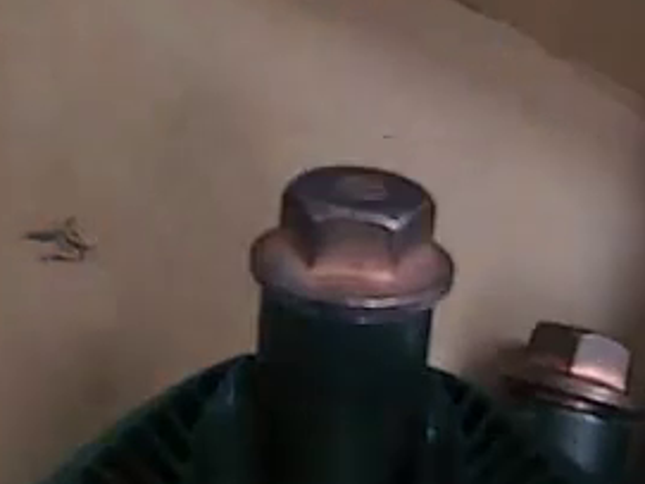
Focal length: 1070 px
- the spot at pixel 541,246 / the cardboard box at 39,334 distance: 81 mm.
- less depth (the spot at pixel 360,284 vs the cardboard box at 39,334): The spot at pixel 360,284.
- measured depth of the spot at pixel 627,265: 172 mm.
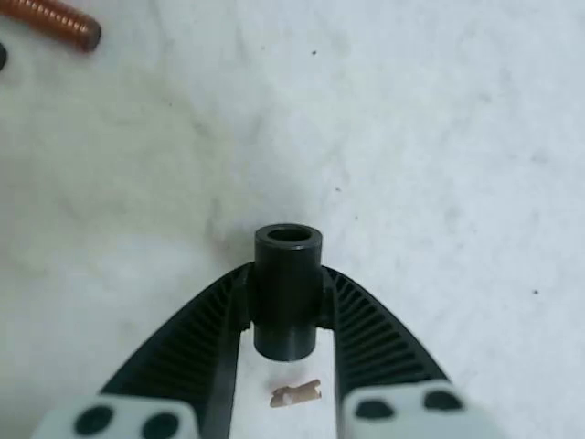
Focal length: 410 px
- the sleeve at 288,296 / the spot at pixel 184,127 distance: 61 mm.
- less depth (the spot at pixel 98,26 vs the spot at pixel 275,378): The spot at pixel 98,26.
- measured depth of the spot at pixel 101,227: 136 mm.
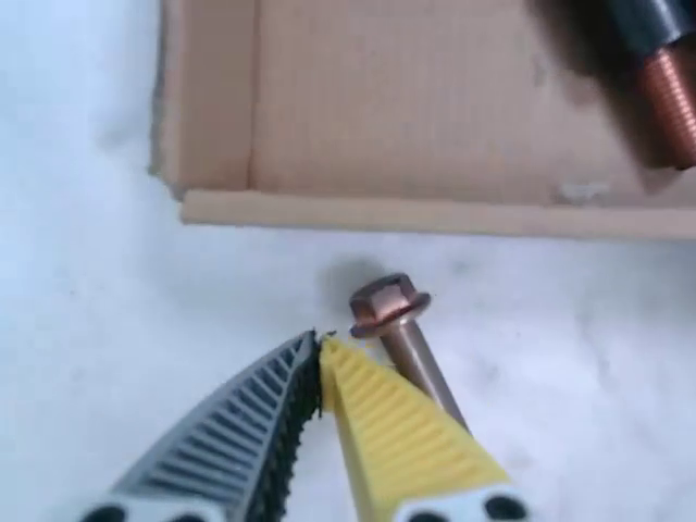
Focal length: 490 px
- the spot at pixel 638,283 / the spot at pixel 380,380 distance: 149 mm.
- less depth (the spot at pixel 462,471 vs the spot at pixel 459,171): The spot at pixel 462,471.
- measured depth of the spot at pixel 406,472: 88 mm.
